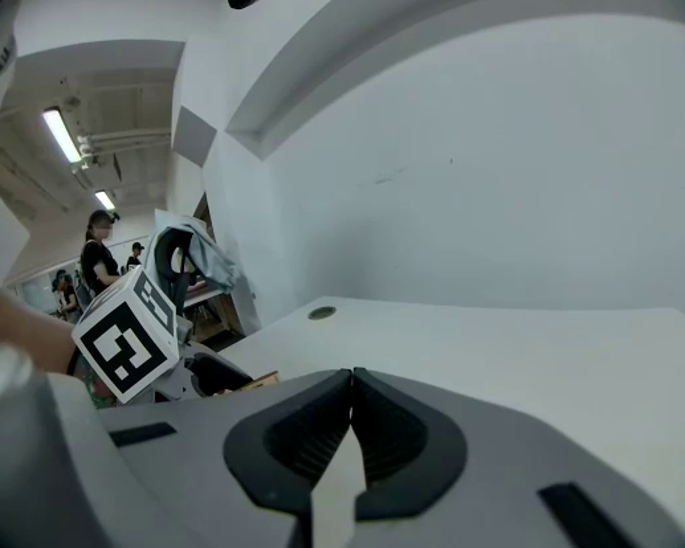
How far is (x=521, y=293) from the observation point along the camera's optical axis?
34.0cm

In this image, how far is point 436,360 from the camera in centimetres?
24.0

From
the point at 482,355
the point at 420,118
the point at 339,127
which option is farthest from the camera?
the point at 339,127

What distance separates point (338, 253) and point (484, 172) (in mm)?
480

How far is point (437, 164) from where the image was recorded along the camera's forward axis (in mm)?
385

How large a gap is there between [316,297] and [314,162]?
1.709 ft

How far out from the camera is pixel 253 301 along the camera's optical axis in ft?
2.71

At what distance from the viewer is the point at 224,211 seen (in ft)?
2.58

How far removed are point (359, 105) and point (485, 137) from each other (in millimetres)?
344

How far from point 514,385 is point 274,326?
463 mm

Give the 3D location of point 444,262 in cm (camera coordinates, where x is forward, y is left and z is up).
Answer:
(44.6, -24.6, 2.7)

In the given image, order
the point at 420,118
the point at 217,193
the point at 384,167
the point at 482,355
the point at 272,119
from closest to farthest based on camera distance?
the point at 482,355, the point at 420,118, the point at 384,167, the point at 272,119, the point at 217,193

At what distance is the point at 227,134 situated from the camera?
2.297 ft

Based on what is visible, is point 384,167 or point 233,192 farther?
point 233,192

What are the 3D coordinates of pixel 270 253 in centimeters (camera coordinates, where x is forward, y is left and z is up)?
(87.1, 31.9, 9.1)

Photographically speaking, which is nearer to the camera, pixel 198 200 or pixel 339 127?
pixel 339 127

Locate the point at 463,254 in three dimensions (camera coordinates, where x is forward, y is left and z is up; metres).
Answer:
(0.410, -0.275, 0.044)

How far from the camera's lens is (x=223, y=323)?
240.5 cm

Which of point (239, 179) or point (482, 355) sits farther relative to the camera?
point (239, 179)

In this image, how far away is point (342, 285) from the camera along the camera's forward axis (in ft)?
2.32

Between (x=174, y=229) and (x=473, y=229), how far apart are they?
2.504 feet

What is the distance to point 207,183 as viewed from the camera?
2.960 ft

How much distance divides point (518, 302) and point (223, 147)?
1.14m
